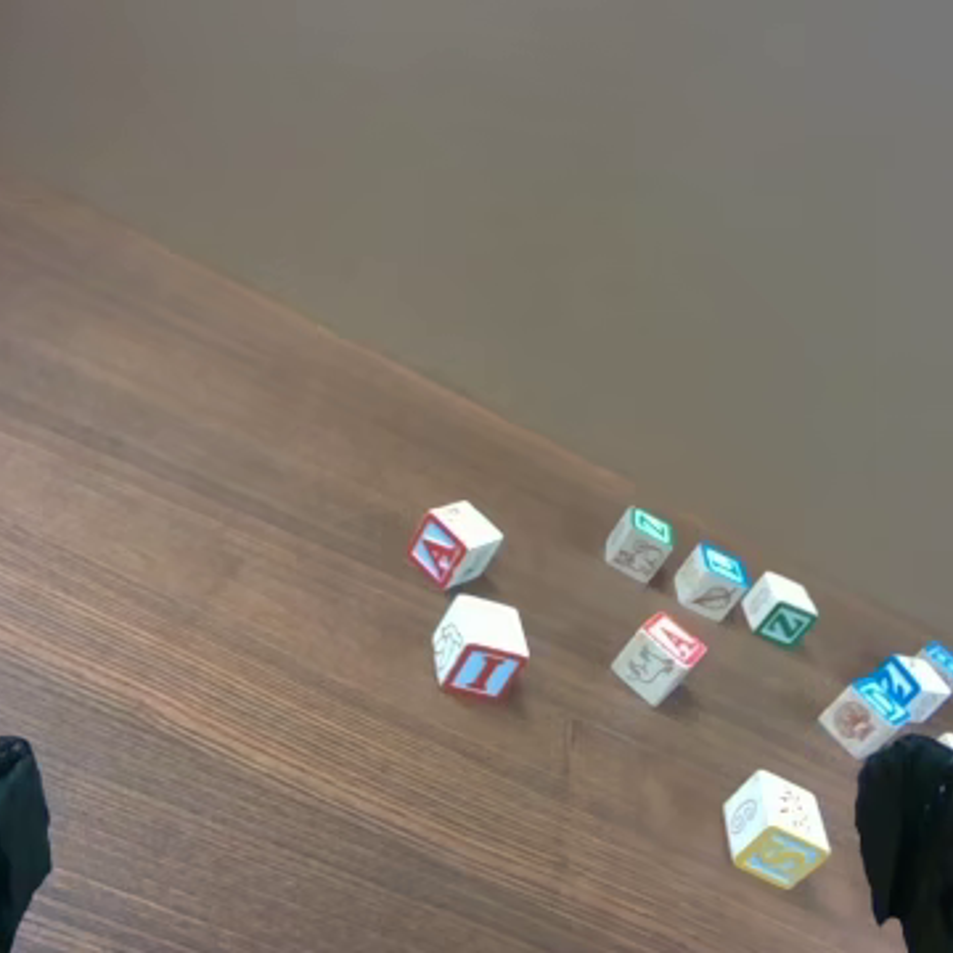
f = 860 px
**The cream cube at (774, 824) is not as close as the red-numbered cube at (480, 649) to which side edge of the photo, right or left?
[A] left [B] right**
[A]

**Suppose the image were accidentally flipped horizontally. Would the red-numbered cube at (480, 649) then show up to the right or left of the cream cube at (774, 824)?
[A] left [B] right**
[B]

